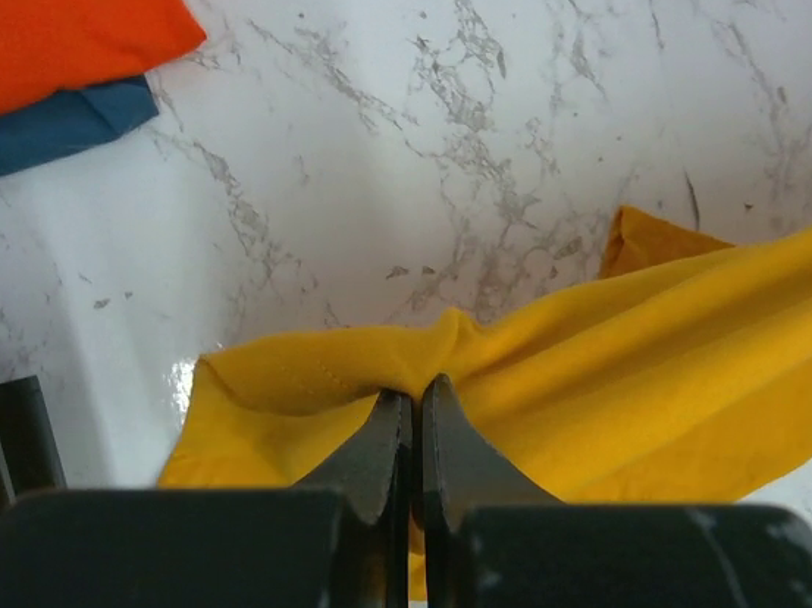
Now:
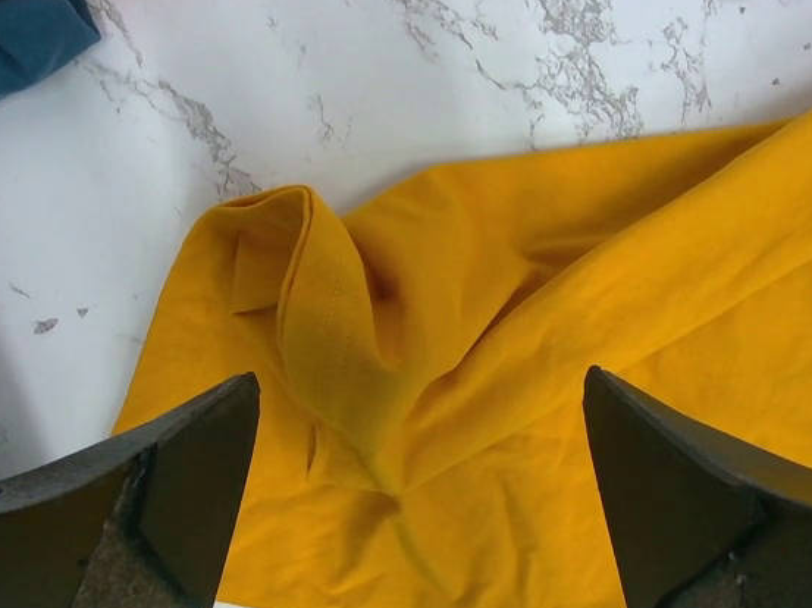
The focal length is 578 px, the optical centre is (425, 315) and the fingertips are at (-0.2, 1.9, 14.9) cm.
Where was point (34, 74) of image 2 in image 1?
[120, 132]
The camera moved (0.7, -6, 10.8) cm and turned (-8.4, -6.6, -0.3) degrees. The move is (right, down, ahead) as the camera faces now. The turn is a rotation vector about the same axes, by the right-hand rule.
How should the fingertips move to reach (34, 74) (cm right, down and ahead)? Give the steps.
Match in image 1: (120, 132)
Lens distortion: small
With the camera's turn undone = (120, 132) rotated by (8.4, 6.6, 0.3) degrees = (187, 45)
Shift in x = 187 − 34 = 153 px
Pixels from centre = 187 − 425 = -238 px
Depth = (focal length × move right − pixels from centre × move ahead) ÷ shift = (578 × 0.7 − (-238) × 10.8) ÷ 153 = (404.6 − (-2570.4)) ÷ 153 = 2975 ÷ 153 = 19.4 cm
Right of the camera ≈ -13.3 cm
Down from the camera ≈ -8.3 cm
From the fingertips = (right, down, depth) − fingertips = (-13.3, -8.3, 19.4) − (-0.2, 1.9, 14.9) = (-13.1, -10.2, 4.5) cm
Is that point where the fingertips would close? no
